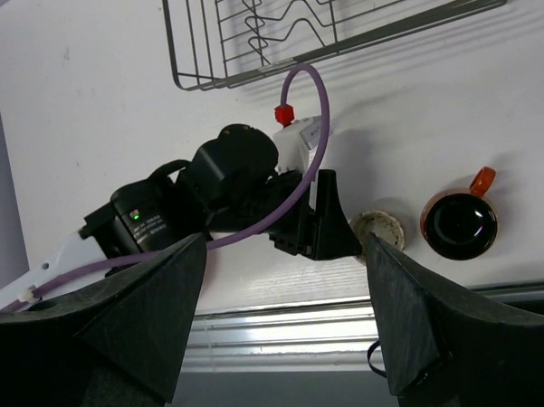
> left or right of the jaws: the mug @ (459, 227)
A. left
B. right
B.
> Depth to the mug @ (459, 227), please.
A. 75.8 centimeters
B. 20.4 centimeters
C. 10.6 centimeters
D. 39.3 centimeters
D.
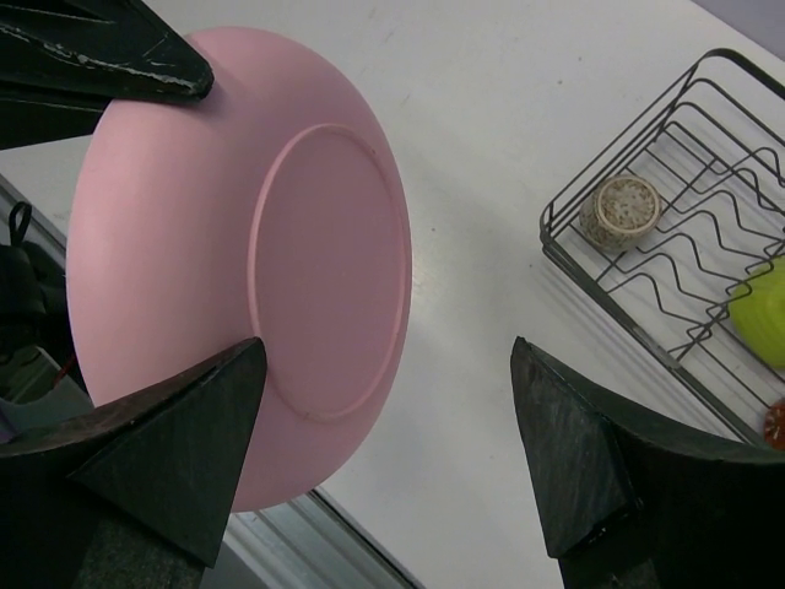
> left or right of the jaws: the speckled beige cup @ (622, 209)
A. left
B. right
B.
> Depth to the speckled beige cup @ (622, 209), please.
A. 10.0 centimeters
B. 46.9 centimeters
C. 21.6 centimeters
B.
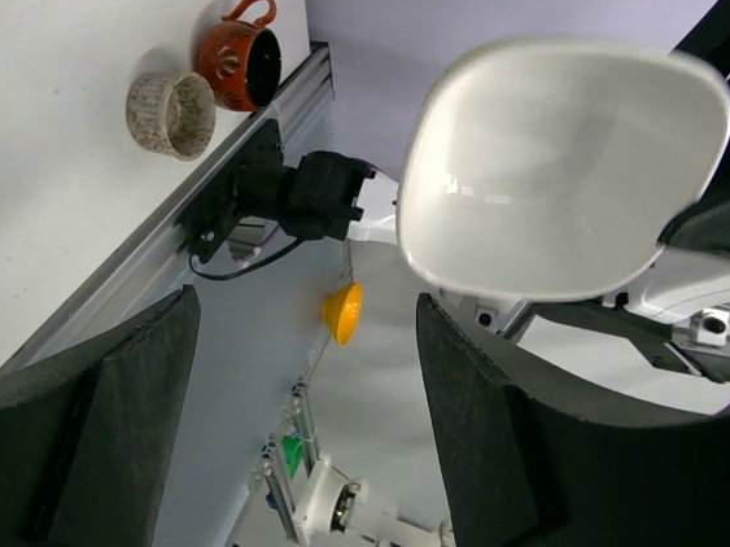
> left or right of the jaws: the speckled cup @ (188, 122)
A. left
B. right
A.
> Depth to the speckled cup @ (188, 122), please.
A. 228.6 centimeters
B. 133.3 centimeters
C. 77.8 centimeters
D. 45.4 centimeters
D.
